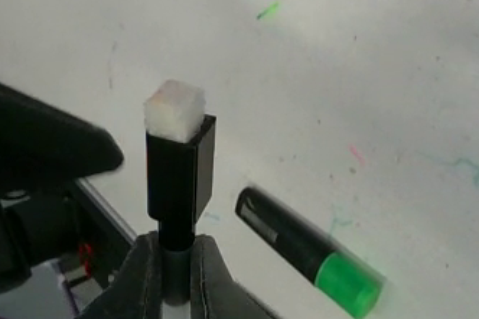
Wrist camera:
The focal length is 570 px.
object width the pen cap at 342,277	34mm
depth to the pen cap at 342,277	321mm
